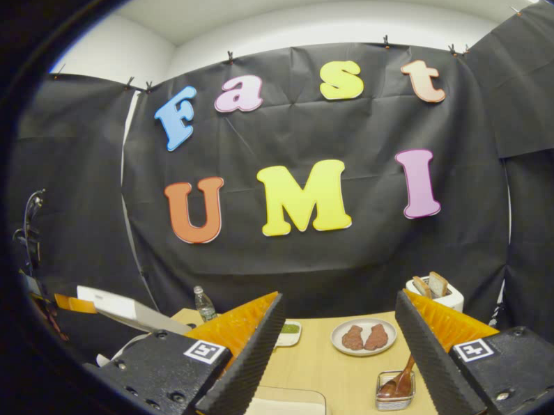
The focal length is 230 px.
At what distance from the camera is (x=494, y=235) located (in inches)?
24.01

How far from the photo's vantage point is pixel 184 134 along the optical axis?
964mm

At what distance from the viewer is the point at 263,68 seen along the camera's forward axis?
91.2cm

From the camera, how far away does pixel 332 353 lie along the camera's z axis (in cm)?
50.7

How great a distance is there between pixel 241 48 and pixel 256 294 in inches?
57.92

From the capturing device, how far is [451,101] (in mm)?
669

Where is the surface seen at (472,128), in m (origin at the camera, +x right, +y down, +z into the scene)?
(0.820, -0.413, 0.645)

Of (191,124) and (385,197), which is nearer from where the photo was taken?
(385,197)

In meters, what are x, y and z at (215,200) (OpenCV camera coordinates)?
(-0.267, -0.035, 0.943)

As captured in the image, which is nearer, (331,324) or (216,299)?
(331,324)

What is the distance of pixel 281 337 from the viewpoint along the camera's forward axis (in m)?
0.627

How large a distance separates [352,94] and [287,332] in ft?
3.571

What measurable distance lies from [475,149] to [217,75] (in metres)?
1.309

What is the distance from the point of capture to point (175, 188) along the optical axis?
97.3 centimetres

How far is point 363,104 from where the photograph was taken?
2.665ft

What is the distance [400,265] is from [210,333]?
0.880 metres
